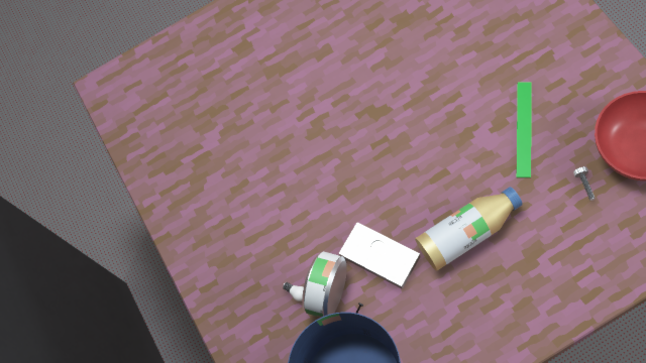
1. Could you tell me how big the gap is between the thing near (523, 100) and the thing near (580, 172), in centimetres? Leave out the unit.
5.6
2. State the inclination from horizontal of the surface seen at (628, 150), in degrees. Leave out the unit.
0
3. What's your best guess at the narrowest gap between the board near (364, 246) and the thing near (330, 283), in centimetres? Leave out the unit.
1.5
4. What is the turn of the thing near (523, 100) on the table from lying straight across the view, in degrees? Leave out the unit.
85
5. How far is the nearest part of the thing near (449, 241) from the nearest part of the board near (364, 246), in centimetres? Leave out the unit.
0.5
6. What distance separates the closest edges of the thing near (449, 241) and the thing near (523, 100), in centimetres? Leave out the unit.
3.2
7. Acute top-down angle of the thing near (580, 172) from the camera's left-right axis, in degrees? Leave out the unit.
75
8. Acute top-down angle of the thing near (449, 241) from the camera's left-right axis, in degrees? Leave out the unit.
31
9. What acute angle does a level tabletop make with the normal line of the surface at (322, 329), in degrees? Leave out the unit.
5
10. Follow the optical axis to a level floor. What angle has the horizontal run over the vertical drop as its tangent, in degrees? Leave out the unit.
24
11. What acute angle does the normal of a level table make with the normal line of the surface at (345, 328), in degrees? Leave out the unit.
85
